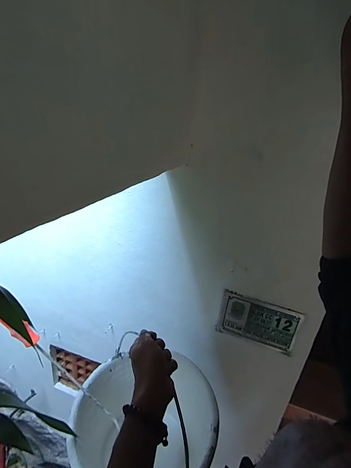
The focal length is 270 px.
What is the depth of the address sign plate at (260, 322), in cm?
87.7
